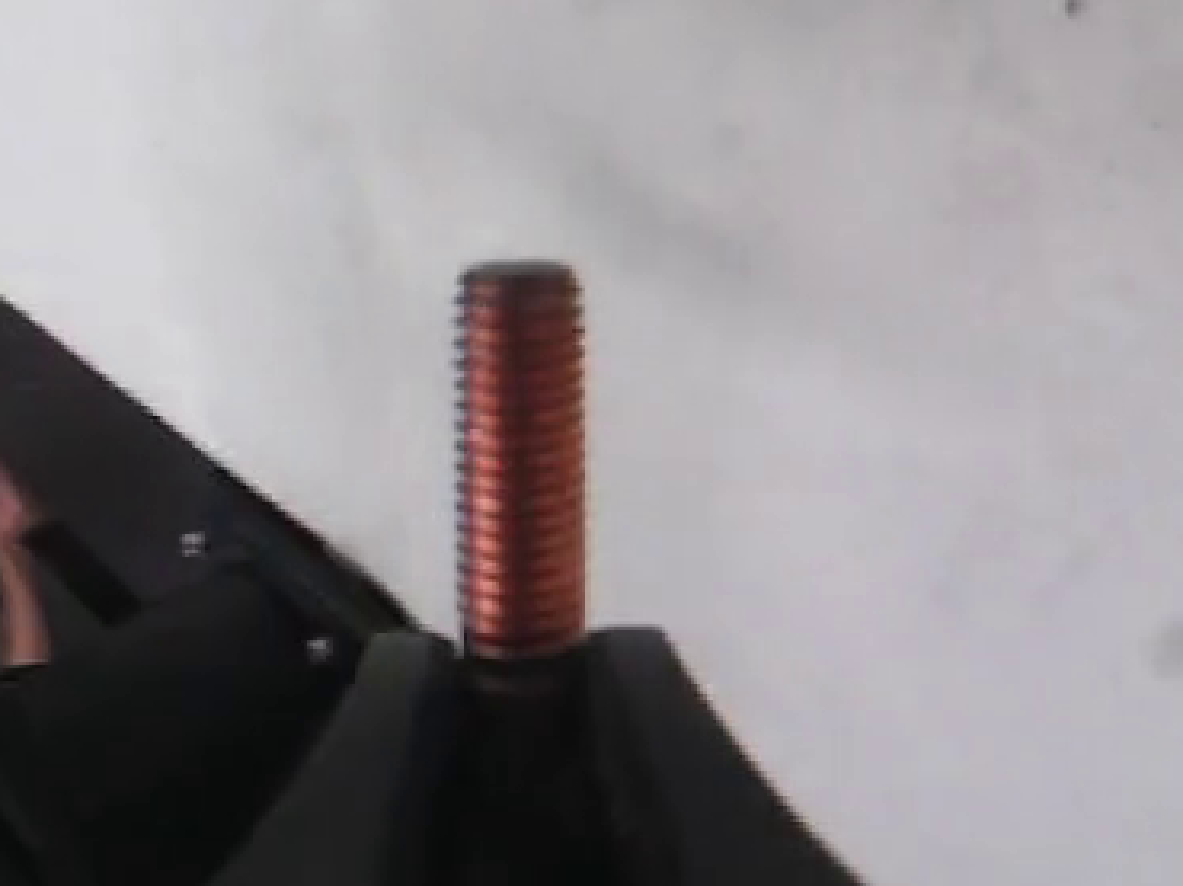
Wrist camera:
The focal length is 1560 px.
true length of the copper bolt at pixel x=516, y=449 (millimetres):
27
